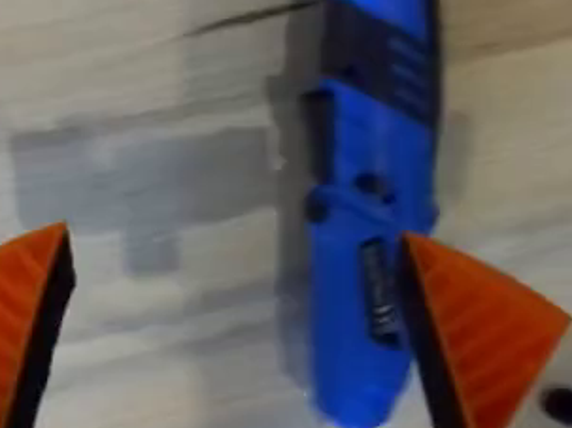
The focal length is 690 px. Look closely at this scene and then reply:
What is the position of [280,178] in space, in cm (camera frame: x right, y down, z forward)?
(-0.3, -1.5, 29.0)

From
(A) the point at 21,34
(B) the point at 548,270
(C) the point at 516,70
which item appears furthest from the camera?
(B) the point at 548,270

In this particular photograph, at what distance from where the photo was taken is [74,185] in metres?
0.269

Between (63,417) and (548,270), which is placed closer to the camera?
(63,417)

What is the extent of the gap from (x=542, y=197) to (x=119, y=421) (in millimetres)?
218

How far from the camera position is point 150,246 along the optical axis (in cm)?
28.6

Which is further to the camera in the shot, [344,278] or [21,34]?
[344,278]

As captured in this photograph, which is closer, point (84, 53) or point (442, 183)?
point (84, 53)

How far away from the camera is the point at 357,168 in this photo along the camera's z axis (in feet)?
0.842

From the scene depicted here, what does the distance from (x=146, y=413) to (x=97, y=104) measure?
0.475 ft

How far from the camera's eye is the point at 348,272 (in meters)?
0.269

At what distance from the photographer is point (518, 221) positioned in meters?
0.326

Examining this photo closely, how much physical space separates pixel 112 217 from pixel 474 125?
15.8 cm

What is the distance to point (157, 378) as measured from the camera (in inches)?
12.13

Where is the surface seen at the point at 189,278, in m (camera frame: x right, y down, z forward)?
(-0.042, 0.028, 0.295)

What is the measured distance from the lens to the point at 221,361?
0.313 m

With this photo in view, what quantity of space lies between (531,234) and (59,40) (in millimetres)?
224

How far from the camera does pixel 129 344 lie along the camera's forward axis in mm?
299

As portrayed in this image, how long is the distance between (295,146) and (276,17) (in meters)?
0.052

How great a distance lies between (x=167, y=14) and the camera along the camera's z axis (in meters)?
0.256

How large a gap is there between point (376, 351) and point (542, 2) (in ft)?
0.513

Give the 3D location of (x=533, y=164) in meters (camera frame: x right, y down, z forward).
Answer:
(0.108, -0.022, 0.318)

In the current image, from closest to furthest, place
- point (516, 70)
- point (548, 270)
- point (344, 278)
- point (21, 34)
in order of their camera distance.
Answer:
point (21, 34) < point (344, 278) < point (516, 70) < point (548, 270)
